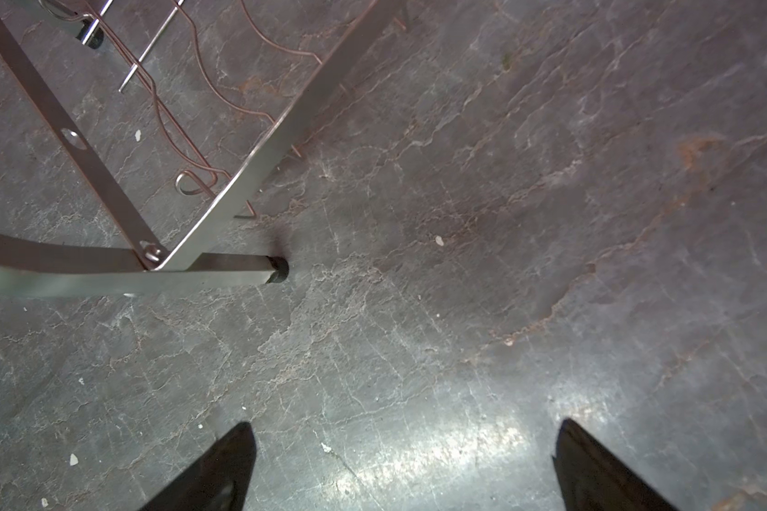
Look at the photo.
Operator: What forward advance puts the fingertips level with the dish rack near (133, 267) in cm? Roughly is fine.
Robot: 4 centimetres.
Operator: For alignment with the dish rack near (133, 267), how should the TCP move across and up or down in its own frame in cm? Roughly is fine.
Robot: Move 10 centimetres left and 4 centimetres up.
